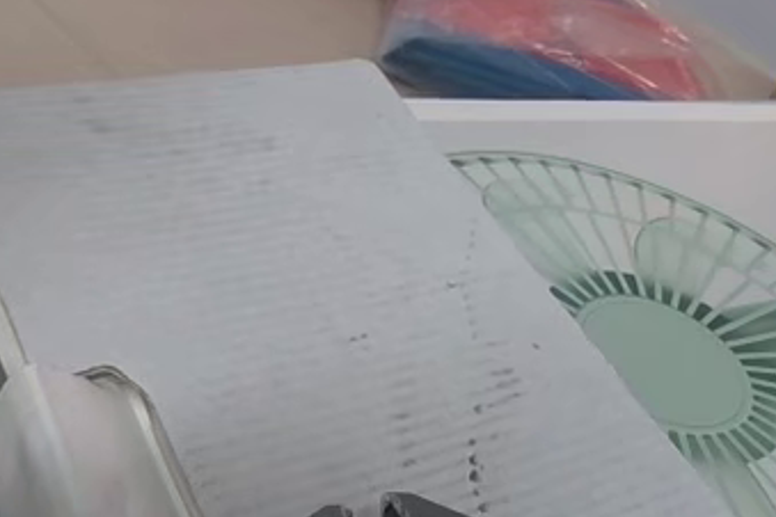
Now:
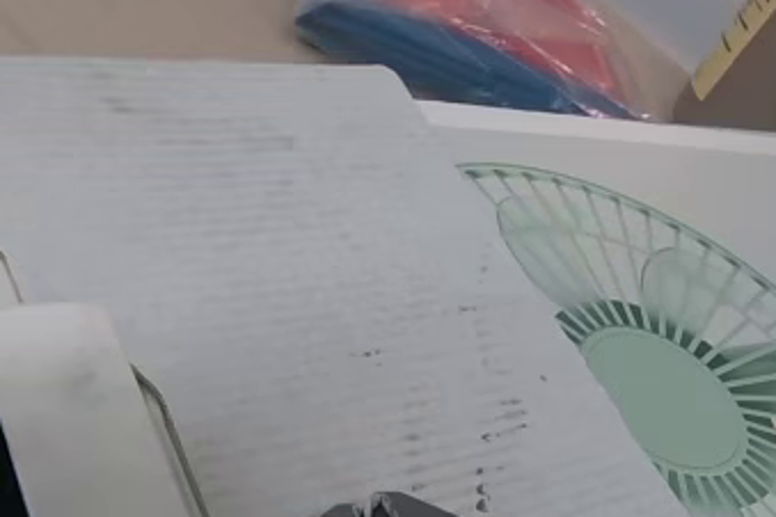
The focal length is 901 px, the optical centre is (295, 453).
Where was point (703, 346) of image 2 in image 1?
[703, 308]
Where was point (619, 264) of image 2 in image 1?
[611, 236]
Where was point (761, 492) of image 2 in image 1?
[768, 447]
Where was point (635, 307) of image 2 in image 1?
[629, 276]
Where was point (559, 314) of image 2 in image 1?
[552, 289]
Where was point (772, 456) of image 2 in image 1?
out of view
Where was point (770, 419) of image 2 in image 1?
out of view
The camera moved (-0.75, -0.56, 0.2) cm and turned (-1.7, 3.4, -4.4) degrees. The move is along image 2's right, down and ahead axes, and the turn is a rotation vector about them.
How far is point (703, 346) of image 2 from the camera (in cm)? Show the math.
Match in image 1: (703, 308)
Lens distortion: small
Without the rotation = (703, 308) rotated by (1.7, -3.4, 4.4) degrees = (653, 314)
Parallax in x = 653 − 703 = -50 px
Pixels from centre = 653 − 295 = 358 px
Depth = (focal length × move right − pixels from centre × move ahead) ÷ parallax = (901 × (-0.75) − 358 × 0.2) ÷ (-50) = (-675.75 − 71.6) ÷ (-50) = -747.35 ÷ (-50) = 14.9 cm
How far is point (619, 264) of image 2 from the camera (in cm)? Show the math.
Match in image 1: (611, 236)
Lens distortion: small
Without the rotation = (611, 236) rotated by (1.7, -3.4, 4.4) degrees = (571, 235)
Parallax in x = 571 − 619 = -48 px
Pixels from centre = 571 − 295 = 276 px
Depth = (focal length × move right − pixels from centre × move ahead) ÷ parallax = (901 × (-0.75) − 276 × 0.2) ÷ (-48) = (-675.75 − 55.2) ÷ (-48) = -730.95 ÷ (-48) = 15.2 cm
